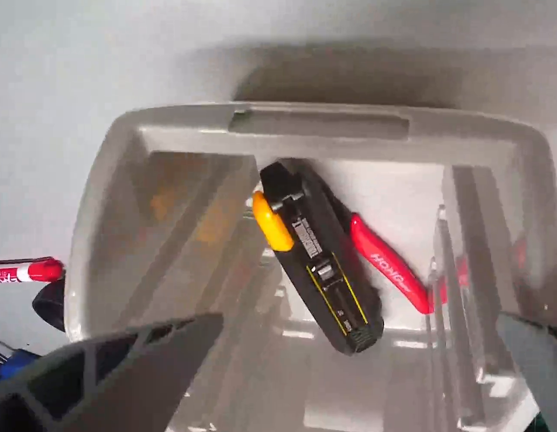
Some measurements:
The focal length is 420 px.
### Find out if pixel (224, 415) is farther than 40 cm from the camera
nope

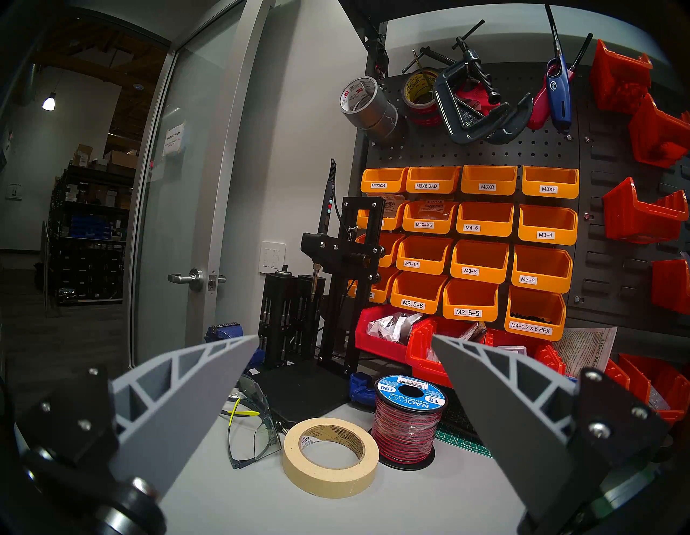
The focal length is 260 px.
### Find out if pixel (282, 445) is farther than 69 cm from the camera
nope

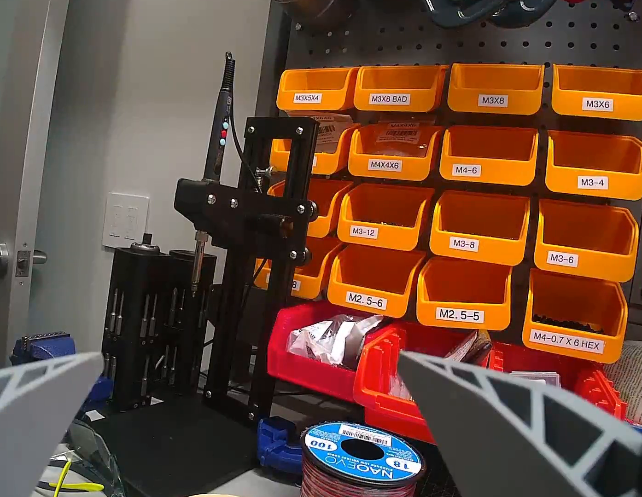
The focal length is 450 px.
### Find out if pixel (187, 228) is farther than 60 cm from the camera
yep

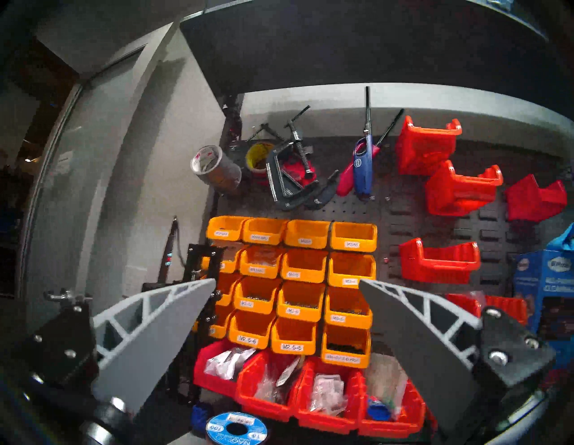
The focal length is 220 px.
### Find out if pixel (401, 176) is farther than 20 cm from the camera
yep

